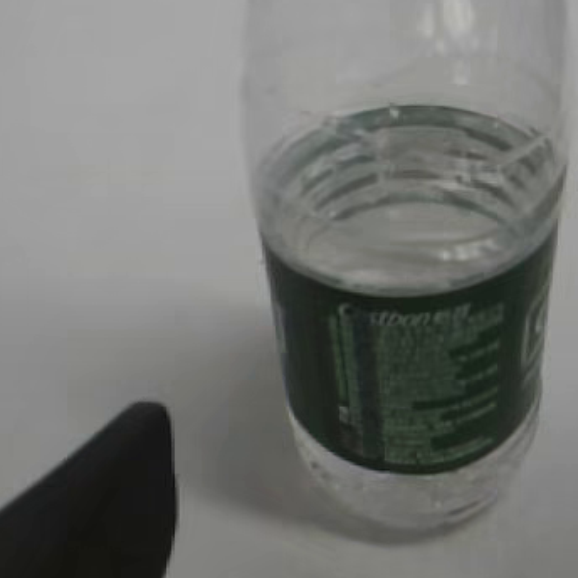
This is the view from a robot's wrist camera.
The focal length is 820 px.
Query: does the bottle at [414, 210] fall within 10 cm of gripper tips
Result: Yes
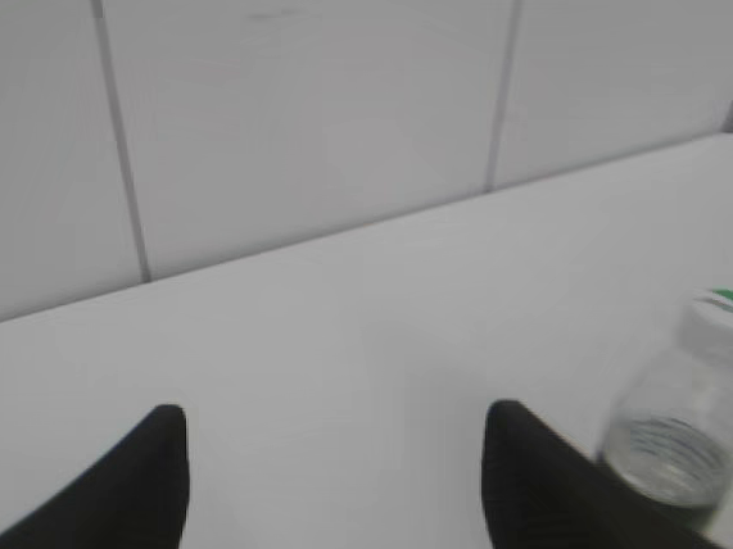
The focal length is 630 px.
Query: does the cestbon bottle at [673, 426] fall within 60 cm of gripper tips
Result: Yes
